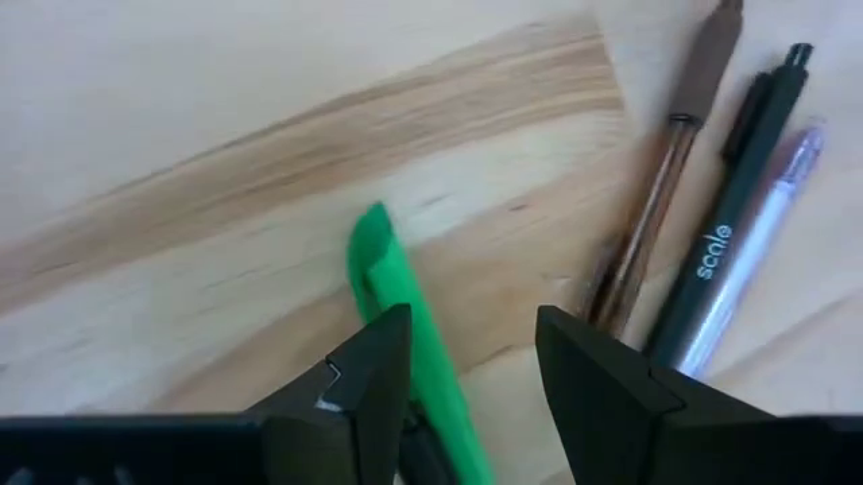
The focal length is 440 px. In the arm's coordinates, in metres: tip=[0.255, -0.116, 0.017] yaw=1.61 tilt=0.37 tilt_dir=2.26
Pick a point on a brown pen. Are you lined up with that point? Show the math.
Brown pen: at (668, 174)
Where the gripper would land: (452, 306)
Error right in the image ≈ 0.067 m
Error up in the image ≈ 0.037 m
Image right, in the arm's axes = (cos(yaw), sin(yaw)) = (cos(1.61), sin(1.61)) = (-0.039, 0.999)
Image up, in the arm's axes = (-sin(yaw), cos(yaw)) = (-0.999, -0.039)
Move = error right * image right + error up * image up = 0.067 * (-0.039, 0.999) + 0.037 * (-0.999, -0.039) = (-0.040, 0.065) m
New position = tip + move = (0.255, -0.116) + (-0.040, 0.065) = (0.215, -0.051) m
Length of the move = sqrt((-0.040)^2 + 0.065^2) = 0.076 m
Lined up (within 0.02 m)? 0.076 >= 0.02, so no
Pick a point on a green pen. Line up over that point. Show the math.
Green pen: at (391, 276)
Where the gripper would land: (452, 306)
Error right in the image ≈ -0.019 m
Error up in the image ≈ 0.010 m
Image right, in the arm's axes = (cos(yaw), sin(yaw)) = (cos(1.61), sin(1.61)) = (-0.039, 0.999)
Image up, in the arm's axes = (-sin(yaw), cos(yaw)) = (-0.999, -0.039)
Move = error right * image right + error up * image up = -0.019 * (-0.039, 0.999) + 0.010 * (-0.999, -0.039) = (-0.009, -0.019) m
New position = tip + move = (0.255, -0.116) + (-0.009, -0.019) = (0.246, -0.135) m
Length of the move = sqrt((-0.009)^2 + (-0.019)^2) = 0.021 m
Lined up to begin with (within 0.02 m)? 0.021 >= 0.02, so no
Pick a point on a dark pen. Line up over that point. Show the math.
Dark pen: at (735, 216)
Where the gripper would land: (452, 306)
Error right in the image ≈ 0.088 m
Error up in the image ≈ 0.025 m
Image right, in the arm's axes = (cos(yaw), sin(yaw)) = (cos(1.61), sin(1.61)) = (-0.039, 0.999)
Image up, in the arm's axes = (-sin(yaw), cos(yaw)) = (-0.999, -0.039)
Move = error right * image right + error up * image up = 0.088 * (-0.039, 0.999) + 0.025 * (-0.999, -0.039) = (-0.028, 0.087) m
New position = tip + move = (0.255, -0.116) + (-0.028, 0.087) = (0.227, -0.029) m
Length of the move = sqrt((-0.028)^2 + 0.087^2) = 0.091 m
Lined up to begin with (within 0.02 m)? 0.091 >= 0.02, so no
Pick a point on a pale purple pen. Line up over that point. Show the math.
Pale purple pen: at (776, 204)
Where the gripper would land: (452, 306)
Error right in the image ≈ 0.101 m
Error up in the image ≈ 0.029 m
Image right, in the arm's axes = (cos(yaw), sin(yaw)) = (cos(1.61), sin(1.61)) = (-0.039, 0.999)
Image up, in the arm's axes = (-sin(yaw), cos(yaw)) = (-0.999, -0.039)
Move = error right * image right + error up * image up = 0.101 * (-0.039, 0.999) + 0.029 * (-0.999, -0.039) = (-0.033, 0.100) m
New position = tip + move = (0.255, -0.116) + (-0.033, 0.100) = (0.222, -0.016) m
Length of the move = sqrt((-0.033)^2 + 0.100^2) = 0.105 m
Lined up to begin with (within 0.02 m)? 0.105 >= 0.02, so no
